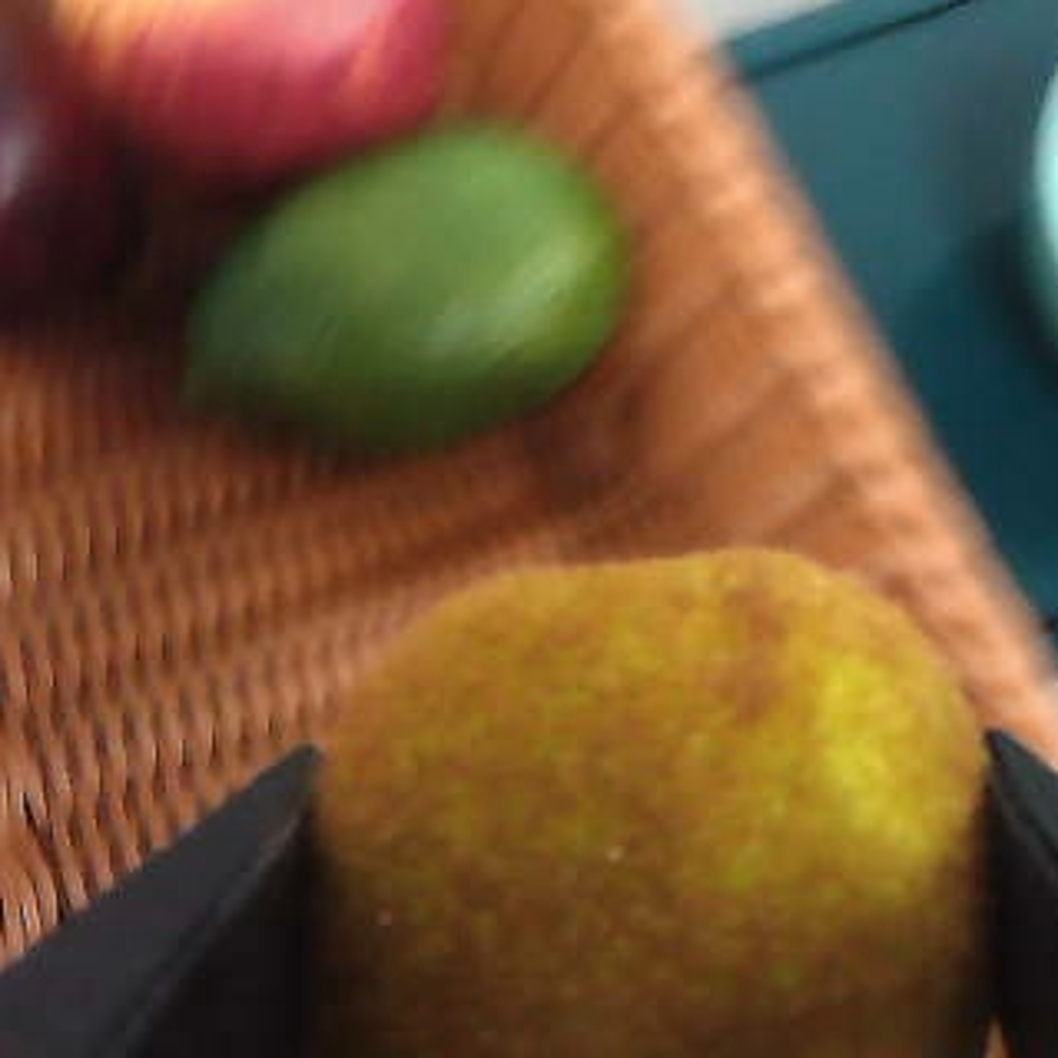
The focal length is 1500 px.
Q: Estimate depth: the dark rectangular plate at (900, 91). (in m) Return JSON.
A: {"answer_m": 0.356}
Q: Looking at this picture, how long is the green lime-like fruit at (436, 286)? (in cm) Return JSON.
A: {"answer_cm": 8.3}
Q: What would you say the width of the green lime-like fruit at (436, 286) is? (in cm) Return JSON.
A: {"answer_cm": 5.2}
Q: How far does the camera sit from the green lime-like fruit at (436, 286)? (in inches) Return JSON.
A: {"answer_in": 10.3}
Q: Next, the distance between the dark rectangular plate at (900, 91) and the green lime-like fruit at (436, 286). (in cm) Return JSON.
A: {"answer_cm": 14.6}
